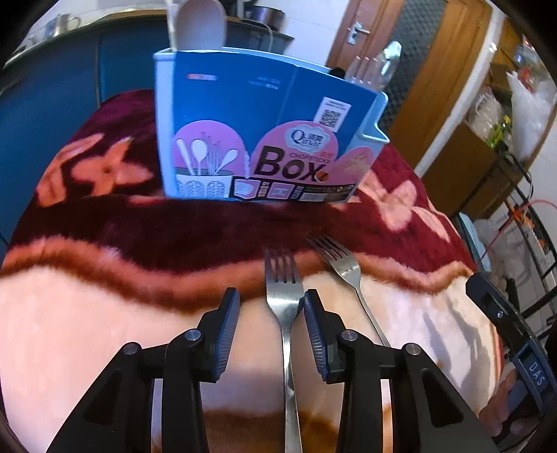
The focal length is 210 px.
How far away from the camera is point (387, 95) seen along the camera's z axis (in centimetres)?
100.8

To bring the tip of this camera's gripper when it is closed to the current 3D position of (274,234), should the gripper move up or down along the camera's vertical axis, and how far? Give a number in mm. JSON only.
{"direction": "up", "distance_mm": 38}

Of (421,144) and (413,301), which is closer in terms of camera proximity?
(413,301)

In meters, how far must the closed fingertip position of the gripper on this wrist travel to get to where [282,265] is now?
0.021

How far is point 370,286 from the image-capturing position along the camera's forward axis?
15.0 centimetres

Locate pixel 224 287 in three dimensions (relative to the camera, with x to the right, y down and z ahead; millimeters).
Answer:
(-29, 29, 124)

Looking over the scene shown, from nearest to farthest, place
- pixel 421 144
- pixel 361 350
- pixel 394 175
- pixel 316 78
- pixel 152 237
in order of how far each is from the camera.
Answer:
pixel 361 350
pixel 316 78
pixel 152 237
pixel 394 175
pixel 421 144

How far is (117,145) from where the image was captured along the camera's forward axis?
18.2 cm

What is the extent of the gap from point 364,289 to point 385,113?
145.3cm

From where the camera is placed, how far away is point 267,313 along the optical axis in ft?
0.398

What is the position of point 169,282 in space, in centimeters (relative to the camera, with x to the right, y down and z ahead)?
(-6.3, 2.6, 11.6)

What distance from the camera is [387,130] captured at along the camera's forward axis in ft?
3.876

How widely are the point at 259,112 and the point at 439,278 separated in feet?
0.756

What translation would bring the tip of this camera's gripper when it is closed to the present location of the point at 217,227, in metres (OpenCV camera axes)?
(-0.040, -0.043, 0.019)

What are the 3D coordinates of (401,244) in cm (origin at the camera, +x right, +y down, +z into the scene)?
(13.0, 0.6, 19.2)

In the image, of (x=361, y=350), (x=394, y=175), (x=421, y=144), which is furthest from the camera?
(x=421, y=144)

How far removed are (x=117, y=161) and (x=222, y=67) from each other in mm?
163

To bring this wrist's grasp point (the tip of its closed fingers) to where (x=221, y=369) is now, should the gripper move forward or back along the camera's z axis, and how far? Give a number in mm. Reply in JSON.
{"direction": "back", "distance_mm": 61}

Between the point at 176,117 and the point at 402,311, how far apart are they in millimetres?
212

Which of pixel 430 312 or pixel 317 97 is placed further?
pixel 430 312

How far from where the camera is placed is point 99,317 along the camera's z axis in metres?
0.090

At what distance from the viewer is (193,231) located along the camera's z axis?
0.142m

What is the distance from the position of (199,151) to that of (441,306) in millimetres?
250

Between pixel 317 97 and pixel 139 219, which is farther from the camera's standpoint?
pixel 139 219

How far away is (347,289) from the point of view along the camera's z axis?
14.5cm

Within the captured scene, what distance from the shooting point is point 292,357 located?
0.357 ft

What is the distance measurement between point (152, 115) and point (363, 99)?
0.277 metres
